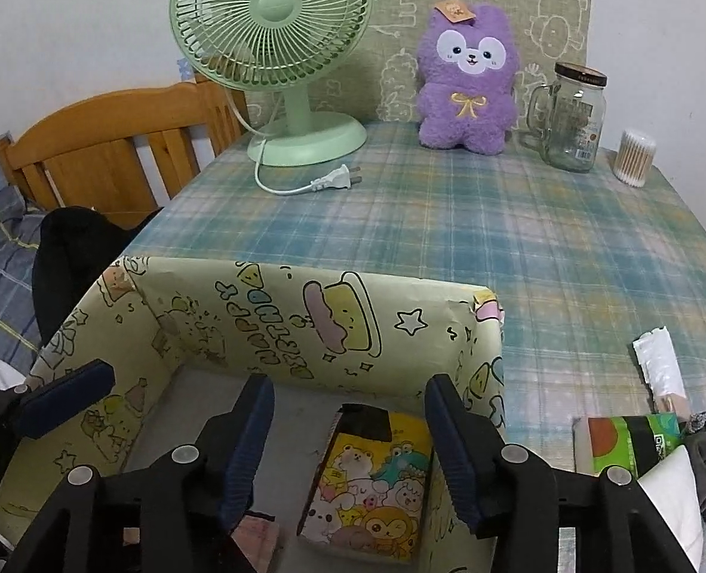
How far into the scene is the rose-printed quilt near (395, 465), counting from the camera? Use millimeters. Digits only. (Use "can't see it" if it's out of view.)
can't see it
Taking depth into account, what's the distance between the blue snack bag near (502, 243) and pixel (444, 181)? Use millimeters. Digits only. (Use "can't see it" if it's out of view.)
can't see it
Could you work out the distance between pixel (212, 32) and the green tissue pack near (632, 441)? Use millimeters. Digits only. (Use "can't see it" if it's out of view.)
486
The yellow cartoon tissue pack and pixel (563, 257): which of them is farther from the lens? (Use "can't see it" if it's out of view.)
pixel (563, 257)
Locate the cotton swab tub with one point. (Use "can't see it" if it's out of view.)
(634, 158)
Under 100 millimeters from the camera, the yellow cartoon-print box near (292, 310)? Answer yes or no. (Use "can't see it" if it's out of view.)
no
